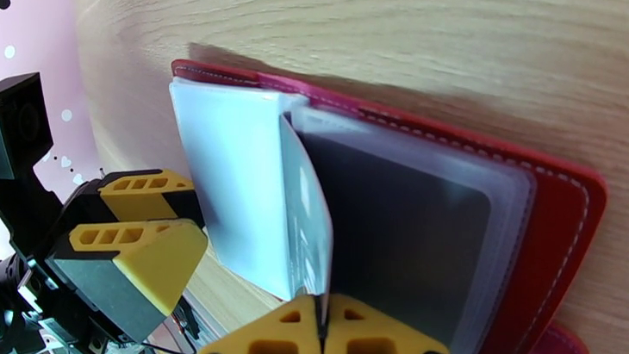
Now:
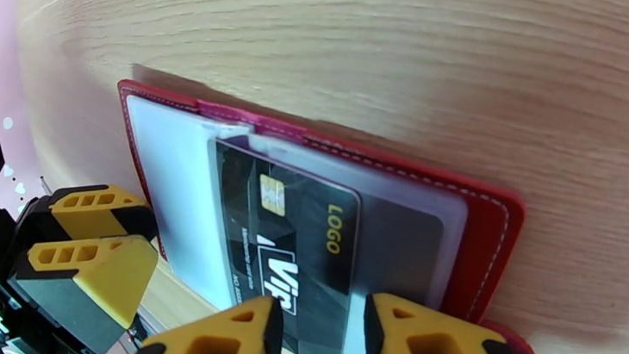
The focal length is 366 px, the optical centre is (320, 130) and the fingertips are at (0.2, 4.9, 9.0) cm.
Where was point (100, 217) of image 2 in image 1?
[150, 200]
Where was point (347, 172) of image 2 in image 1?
[404, 147]
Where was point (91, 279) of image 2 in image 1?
[132, 262]
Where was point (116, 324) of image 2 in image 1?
[156, 310]
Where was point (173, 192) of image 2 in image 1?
[226, 174]
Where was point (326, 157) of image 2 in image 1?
[383, 131]
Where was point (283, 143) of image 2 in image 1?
[338, 117]
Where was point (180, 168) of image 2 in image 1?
[233, 147]
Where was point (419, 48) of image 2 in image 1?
[487, 1]
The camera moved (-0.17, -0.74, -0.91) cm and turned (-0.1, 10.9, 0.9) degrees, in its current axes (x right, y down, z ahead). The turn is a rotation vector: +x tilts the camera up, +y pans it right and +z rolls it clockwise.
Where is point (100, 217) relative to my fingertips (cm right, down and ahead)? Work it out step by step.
Same point in image 1: (150, 200)
Lens distortion: too large to triangulate
Estimated depth ≈ 15.4 cm
Right of the camera ≈ -11.1 cm
Down from the camera ≈ 4.4 cm
From the fingertips = (right, down, depth) - fingertips = (-11.1, 4.4, 15.4) - (0.2, 4.9, 9.0) = (-11.3, -0.5, 6.4) cm
Between the fingers? no
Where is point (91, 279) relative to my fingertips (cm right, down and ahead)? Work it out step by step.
Same point in image 1: (132, 262)
Lens distortion: too large to triangulate
Estimated depth ≈ 11.1 cm
Right of the camera ≈ -9.0 cm
Down from the camera ≈ 5.9 cm
From the fingertips = (right, down, depth) - fingertips = (-9.0, 5.9, 11.1) - (0.2, 4.9, 9.0) = (-9.2, 1.0, 2.1) cm
Between the fingers? no
